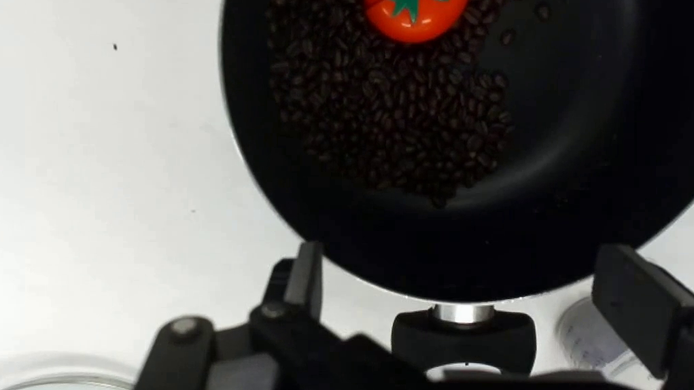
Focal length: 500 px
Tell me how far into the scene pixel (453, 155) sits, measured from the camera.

33.8 centimeters.

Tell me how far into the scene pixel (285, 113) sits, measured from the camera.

31.7 centimeters.

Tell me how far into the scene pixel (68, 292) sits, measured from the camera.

40.3 centimeters.

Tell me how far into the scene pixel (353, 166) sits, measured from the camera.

33.6 centimeters.

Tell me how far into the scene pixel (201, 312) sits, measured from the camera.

40.8 centimeters.

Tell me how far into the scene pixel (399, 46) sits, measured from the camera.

31.6 centimeters.

